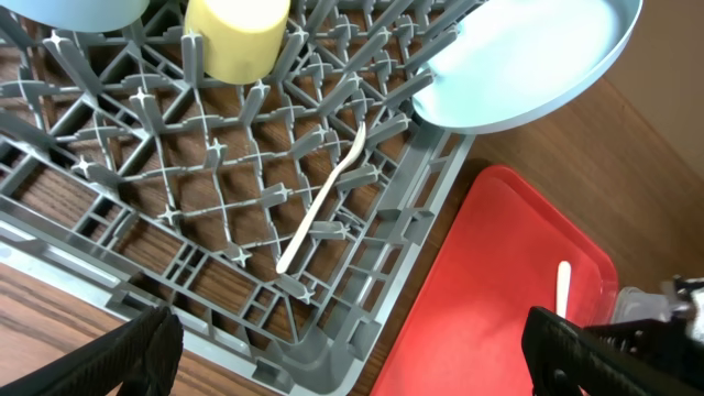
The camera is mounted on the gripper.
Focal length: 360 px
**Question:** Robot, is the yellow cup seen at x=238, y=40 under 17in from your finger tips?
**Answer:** Yep.

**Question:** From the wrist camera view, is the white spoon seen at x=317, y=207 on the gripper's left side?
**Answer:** Yep.

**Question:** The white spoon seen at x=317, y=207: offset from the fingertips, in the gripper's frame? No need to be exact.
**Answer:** 1in left, 3in down, 8in forward.

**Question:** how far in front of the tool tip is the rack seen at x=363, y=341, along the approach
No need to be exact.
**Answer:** 5in.

